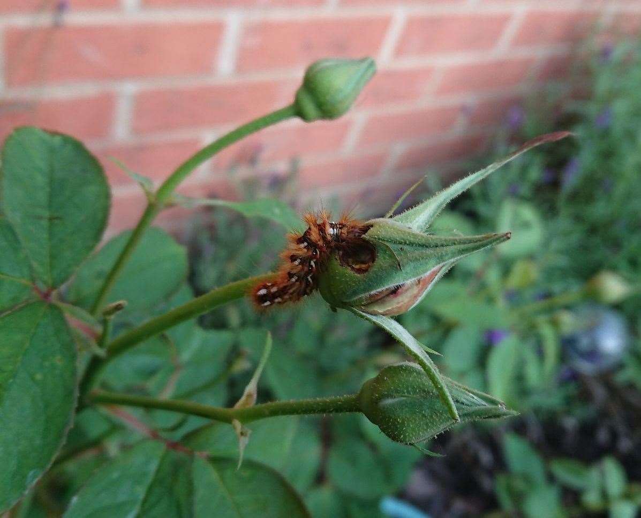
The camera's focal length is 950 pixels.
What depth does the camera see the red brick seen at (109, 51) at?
Around 94.5 cm
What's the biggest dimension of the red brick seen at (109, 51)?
Around 21.0 cm
